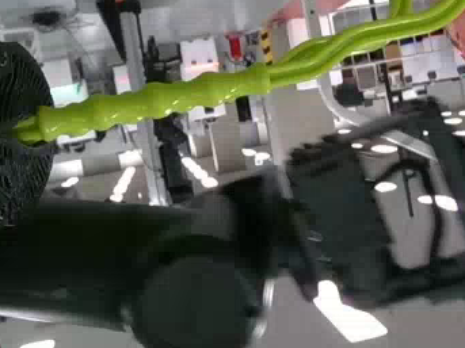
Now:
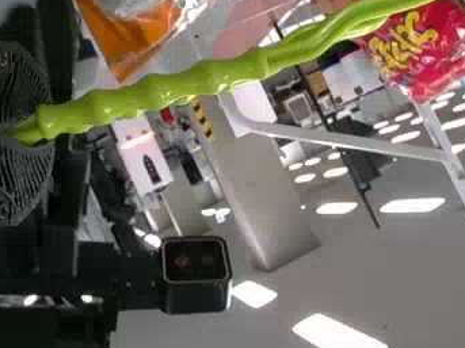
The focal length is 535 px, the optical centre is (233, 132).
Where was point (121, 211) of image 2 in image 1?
[171, 134]
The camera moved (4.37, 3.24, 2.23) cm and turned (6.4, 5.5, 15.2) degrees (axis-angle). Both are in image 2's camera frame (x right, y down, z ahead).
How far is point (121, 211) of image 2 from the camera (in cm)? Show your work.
In image 1: (171, 134)
Lens distortion: small
With the camera's turn undone = (171, 134) rotated by (-6.4, -5.5, -15.2) degrees = (129, 217)
Shift in x = 129 - 121 = 8 px, too small to triangulate
Depth: about 268.7 cm
